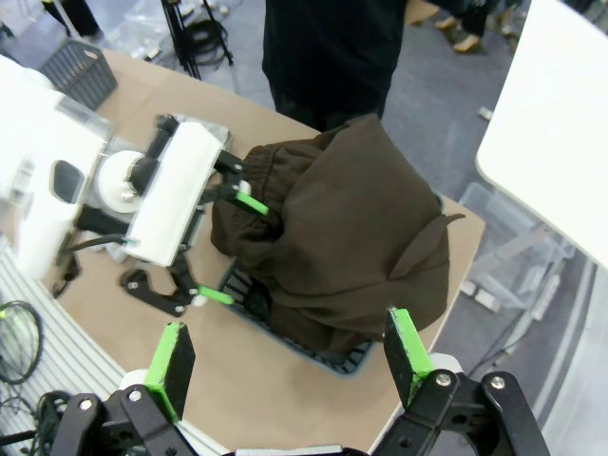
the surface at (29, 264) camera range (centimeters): 17
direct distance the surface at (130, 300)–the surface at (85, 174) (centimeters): 48
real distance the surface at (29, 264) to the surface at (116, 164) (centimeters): 9
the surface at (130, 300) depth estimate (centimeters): 58
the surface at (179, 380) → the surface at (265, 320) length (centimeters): 45
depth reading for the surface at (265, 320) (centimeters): 56
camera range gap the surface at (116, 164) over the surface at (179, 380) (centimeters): 7
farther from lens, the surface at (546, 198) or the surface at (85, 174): surface at (546, 198)
